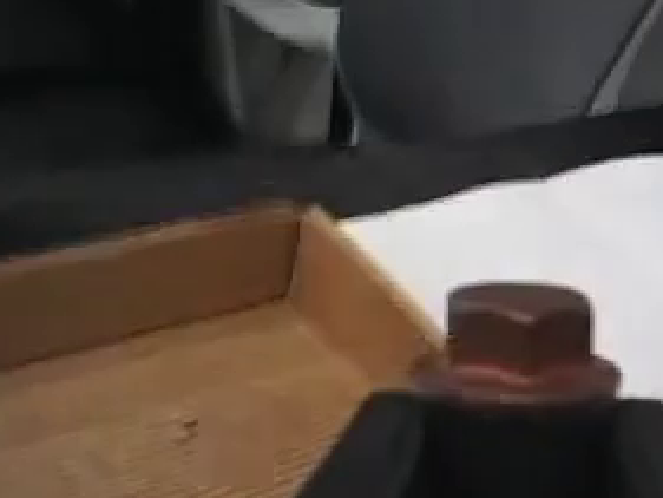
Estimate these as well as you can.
* **lens-to-cardboard box at (74, 289) distance:** 422 millimetres.
* **pixel (366, 260) observed depth:** 417 millimetres.
* **distant one of pixel (326, 260), pixel (277, 1):** Pixel (277, 1).
* **pixel (326, 260) / the cardboard box at (74, 289) distance:** 87 millimetres.
* **distance camera to pixel (211, 93):** 2039 millimetres.
* **pixel (423, 57) depth estimate:** 1085 millimetres.
* **measured depth of pixel (104, 411):** 405 millimetres.
